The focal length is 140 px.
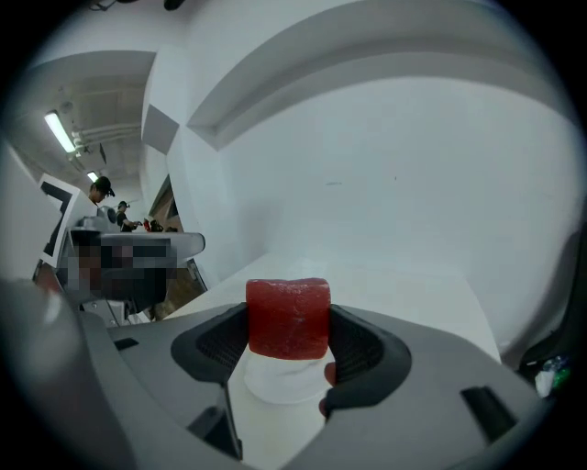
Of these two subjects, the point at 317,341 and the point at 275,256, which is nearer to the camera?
the point at 317,341

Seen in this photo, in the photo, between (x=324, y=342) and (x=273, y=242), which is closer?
(x=324, y=342)

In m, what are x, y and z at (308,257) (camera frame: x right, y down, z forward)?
(0.060, 0.089, 0.538)

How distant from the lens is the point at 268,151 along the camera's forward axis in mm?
474

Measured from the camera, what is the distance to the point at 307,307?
8.8cm

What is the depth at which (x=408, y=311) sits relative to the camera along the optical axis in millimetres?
242

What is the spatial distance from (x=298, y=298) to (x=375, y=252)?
0.39 metres

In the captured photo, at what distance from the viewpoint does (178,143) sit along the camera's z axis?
505mm

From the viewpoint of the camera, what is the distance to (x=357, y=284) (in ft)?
1.20

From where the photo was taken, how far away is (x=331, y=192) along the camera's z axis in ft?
1.33

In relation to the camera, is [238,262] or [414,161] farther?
[238,262]

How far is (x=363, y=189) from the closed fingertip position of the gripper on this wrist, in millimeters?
367

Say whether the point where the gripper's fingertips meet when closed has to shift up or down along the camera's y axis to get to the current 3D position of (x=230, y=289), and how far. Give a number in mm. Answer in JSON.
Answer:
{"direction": "down", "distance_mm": 133}

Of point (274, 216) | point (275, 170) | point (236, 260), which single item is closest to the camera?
point (275, 170)

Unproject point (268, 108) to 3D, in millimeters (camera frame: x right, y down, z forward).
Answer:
(-93, -469, 407)

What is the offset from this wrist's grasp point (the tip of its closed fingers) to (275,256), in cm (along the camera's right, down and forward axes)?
(-7.2, 4.4, 50.6)

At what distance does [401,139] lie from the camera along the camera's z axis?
254mm

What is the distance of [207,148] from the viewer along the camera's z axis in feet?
1.93

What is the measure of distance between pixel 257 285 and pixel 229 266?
768mm

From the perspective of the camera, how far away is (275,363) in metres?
0.22

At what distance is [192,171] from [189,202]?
0.16 metres

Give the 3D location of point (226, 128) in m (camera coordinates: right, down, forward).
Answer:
(-0.330, -0.526, 0.544)

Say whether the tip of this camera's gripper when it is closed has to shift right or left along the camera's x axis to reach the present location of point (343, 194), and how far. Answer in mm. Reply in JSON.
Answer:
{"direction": "right", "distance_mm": 156}

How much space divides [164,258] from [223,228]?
26.21 inches

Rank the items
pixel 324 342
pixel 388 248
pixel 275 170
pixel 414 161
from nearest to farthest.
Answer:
pixel 324 342 → pixel 414 161 → pixel 388 248 → pixel 275 170

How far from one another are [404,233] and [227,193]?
789 millimetres

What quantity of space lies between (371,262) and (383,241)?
8.2cm
